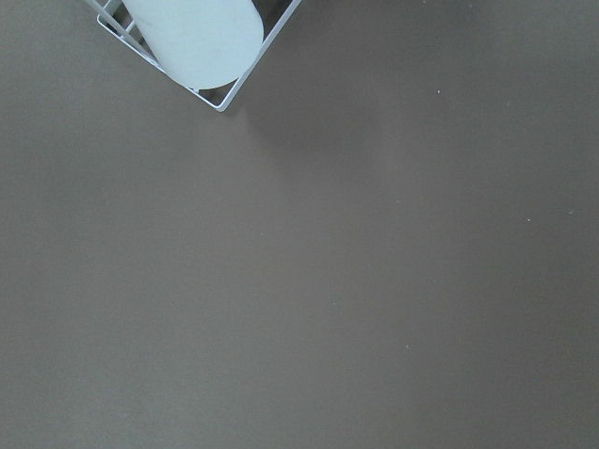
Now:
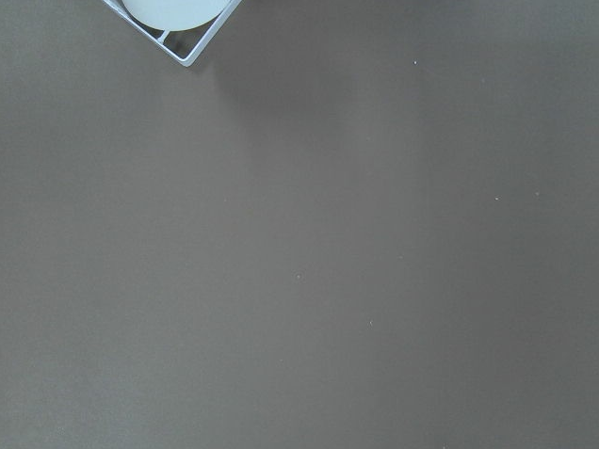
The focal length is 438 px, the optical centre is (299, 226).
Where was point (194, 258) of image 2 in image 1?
[235, 289]
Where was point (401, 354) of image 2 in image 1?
[439, 376]
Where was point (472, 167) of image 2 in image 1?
[501, 189]
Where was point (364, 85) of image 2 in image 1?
[388, 117]
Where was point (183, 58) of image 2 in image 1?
[217, 105]
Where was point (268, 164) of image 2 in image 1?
[301, 197]
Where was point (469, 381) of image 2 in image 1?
[510, 402]
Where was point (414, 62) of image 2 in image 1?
[437, 91]
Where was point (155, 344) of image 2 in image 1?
[203, 370]
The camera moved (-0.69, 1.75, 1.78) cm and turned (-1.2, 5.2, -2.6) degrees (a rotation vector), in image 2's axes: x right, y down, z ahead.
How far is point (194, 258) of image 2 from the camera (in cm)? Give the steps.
Same point in image 1: (235, 289)
Lens distortion: small
Without the rotation = (235, 289) rotated by (1.2, -5.2, 2.6) degrees = (191, 277)
Parallax in y = 277 - 258 = 19 px
Pixels from centre = 277 - 226 = 51 px
Depth = (focal length · move down - pixels from centre · move ahead) / parallax = (438 · 1.75 - 51 · 1.78) / 19 = (766.5 - 90.78) / 19 = 675.72 / 19 = 35.6 cm
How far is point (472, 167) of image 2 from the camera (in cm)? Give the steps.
Same point in image 1: (501, 189)
Lens distortion: small
Without the rotation = (501, 189) rotated by (1.2, -5.2, 2.6) degrees = (457, 189)
Parallax in y = 189 - 167 = 22 px
Pixels from centre = 189 - 226 = -37 px
Depth = (focal length · move down - pixels from centre · move ahead) / parallax = (438 · 1.75 - (-37) · 1.78) / 22 = (766.5 - (-65.86)) / 22 = 832.36 / 22 = 37.8 cm
